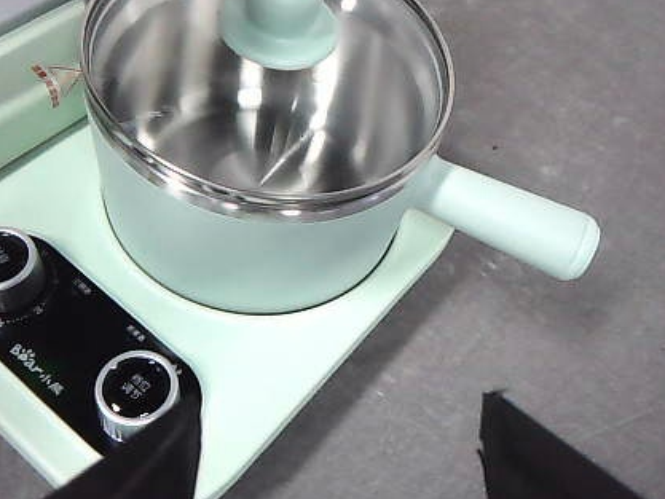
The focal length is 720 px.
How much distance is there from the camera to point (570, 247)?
0.314 m

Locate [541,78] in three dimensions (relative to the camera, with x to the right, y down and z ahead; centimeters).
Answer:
(16.0, -13.1, 54.9)

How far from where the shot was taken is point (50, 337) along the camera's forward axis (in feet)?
1.027

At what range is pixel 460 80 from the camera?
20.94 inches

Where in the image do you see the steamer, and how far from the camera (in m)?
[249,235], 0.284 m

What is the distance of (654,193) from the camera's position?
50.4 cm

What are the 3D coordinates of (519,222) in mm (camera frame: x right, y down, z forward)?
(83, -12, 318)

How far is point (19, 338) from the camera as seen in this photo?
0.311m

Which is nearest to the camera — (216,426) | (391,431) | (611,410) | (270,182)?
(216,426)

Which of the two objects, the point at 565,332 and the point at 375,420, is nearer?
the point at 375,420

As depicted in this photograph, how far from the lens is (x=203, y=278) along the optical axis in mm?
317

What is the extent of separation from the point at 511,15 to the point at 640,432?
1.135 ft

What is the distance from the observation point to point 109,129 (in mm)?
277

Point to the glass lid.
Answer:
[267,59]

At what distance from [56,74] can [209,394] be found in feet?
0.571

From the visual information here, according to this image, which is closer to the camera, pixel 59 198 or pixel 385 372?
pixel 59 198

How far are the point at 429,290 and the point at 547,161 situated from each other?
14.7cm

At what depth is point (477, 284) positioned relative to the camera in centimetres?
43.8

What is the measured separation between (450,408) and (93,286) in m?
0.197
